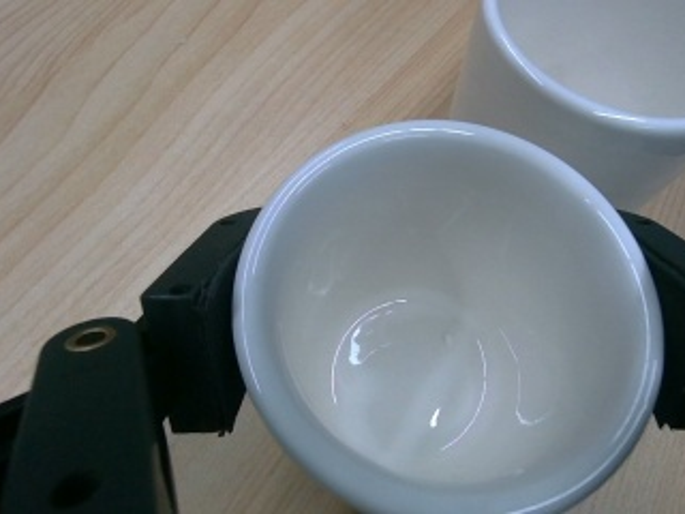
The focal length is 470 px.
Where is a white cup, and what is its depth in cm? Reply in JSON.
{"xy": [448, 324], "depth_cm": 10.4}
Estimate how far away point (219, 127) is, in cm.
16.3
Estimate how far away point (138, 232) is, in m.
0.143
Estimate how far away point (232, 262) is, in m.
0.083
